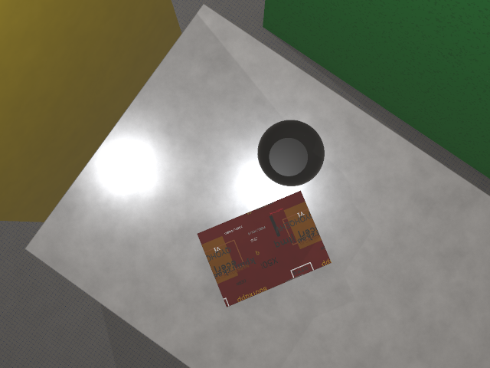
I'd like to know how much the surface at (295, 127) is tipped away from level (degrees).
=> Around 65°
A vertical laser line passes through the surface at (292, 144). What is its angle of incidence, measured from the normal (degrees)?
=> Around 0°
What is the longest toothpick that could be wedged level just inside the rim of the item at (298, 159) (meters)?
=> Around 0.15 meters
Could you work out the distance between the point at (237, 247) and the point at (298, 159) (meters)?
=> Around 0.25 meters
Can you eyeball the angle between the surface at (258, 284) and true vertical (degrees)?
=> Around 90°
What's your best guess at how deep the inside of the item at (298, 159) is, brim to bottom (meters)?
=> Around 0.06 meters
